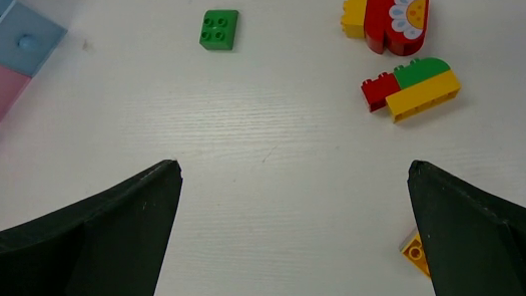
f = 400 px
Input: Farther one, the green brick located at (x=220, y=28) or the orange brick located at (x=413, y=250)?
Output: That would be the green brick.
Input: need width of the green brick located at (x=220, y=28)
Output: My estimate is 1.4 inches.
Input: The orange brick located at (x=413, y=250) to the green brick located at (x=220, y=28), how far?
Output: About 11.5 inches, straight-line.
